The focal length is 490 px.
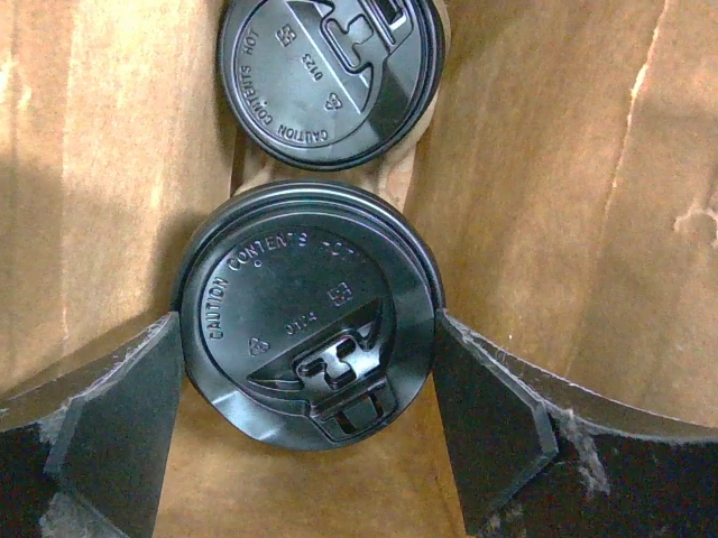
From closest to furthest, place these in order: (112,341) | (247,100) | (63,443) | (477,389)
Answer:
1. (63,443)
2. (477,389)
3. (112,341)
4. (247,100)

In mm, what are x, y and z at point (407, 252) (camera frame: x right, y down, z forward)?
(14, -5, 143)

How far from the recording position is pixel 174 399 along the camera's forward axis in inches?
4.92

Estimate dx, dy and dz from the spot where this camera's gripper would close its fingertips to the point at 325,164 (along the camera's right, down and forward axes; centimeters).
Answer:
(0.3, -5.7, 3.6)

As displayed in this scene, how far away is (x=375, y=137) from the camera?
180 mm

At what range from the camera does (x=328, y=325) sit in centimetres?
14.6

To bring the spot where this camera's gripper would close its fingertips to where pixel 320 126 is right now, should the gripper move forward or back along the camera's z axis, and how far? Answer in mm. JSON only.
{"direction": "forward", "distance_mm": 26}

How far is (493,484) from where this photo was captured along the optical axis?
9.9cm

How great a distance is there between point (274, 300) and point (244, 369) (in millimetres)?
24

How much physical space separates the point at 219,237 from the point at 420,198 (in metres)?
0.126

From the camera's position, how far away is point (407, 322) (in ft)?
0.477

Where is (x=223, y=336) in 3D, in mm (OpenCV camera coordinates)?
(-40, 20, 141)

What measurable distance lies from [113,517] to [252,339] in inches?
2.51

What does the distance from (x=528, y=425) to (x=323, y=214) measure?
0.255 ft

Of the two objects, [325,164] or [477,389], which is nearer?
[477,389]

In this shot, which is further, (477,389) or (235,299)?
(235,299)

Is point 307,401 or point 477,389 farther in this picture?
point 307,401

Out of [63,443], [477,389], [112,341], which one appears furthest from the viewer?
[112,341]

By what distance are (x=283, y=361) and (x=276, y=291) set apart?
0.022 metres

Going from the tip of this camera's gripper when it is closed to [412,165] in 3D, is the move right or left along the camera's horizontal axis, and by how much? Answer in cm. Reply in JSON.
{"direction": "right", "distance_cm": 4.2}

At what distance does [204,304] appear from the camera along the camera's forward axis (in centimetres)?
13.8

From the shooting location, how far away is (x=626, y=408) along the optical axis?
0.083 metres

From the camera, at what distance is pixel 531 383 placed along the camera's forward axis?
94 millimetres

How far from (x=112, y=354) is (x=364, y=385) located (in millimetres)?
74

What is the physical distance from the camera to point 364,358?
0.147m

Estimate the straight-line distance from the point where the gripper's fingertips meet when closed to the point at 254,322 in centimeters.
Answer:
1.7

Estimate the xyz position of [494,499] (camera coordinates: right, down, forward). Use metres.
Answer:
(0.027, 0.046, 0.098)
